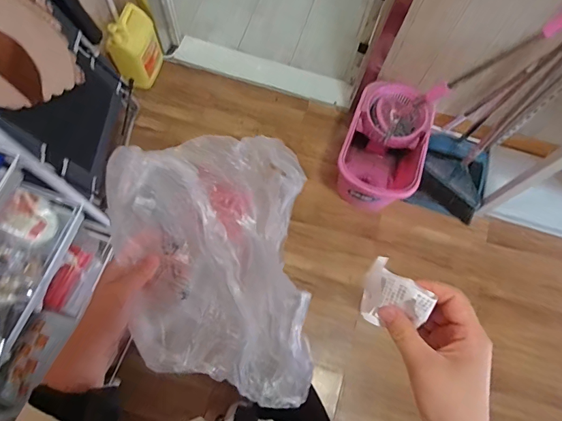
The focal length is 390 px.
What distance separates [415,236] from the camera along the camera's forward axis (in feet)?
4.844

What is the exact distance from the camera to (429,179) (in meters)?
1.440

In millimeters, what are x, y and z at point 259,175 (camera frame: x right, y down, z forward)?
(-30, -48, 524)

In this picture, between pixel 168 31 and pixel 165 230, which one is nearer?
pixel 165 230

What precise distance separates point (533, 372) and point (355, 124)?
1.050 metres

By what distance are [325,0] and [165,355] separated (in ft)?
6.316

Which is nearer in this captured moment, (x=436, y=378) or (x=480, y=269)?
(x=436, y=378)

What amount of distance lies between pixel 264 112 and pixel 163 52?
49.2cm

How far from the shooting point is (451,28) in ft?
3.781

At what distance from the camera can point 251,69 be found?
1731 mm

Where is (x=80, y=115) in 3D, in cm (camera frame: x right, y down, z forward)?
(-55.4, -26.1, 105.3)

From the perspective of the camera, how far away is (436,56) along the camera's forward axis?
126.6cm

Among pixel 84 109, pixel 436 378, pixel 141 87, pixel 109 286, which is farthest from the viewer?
pixel 141 87

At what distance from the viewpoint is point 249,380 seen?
47.2 cm

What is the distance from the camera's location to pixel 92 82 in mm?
1087

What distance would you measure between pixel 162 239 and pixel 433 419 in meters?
0.318

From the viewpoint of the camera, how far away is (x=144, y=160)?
0.428 m

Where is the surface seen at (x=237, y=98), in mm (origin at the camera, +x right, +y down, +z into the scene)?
(-185, -471, 1630)

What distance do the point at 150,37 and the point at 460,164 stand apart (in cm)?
122.8

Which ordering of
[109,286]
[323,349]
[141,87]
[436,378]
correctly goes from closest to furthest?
1. [436,378]
2. [109,286]
3. [323,349]
4. [141,87]

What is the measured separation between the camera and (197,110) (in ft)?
5.144

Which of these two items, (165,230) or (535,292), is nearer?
(165,230)

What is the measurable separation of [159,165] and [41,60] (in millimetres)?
701
